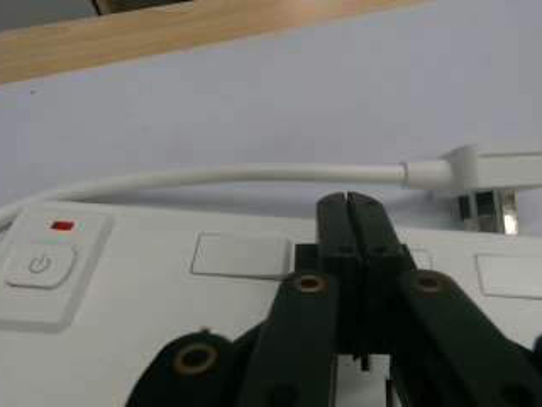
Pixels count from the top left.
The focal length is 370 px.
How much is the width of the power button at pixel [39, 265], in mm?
19 mm.
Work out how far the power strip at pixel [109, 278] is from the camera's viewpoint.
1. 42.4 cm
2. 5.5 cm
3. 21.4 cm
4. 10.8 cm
4. 10.8 cm
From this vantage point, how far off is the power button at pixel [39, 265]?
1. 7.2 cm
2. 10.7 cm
2. 10.7 cm
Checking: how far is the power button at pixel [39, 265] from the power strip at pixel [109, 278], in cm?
2.0 cm.
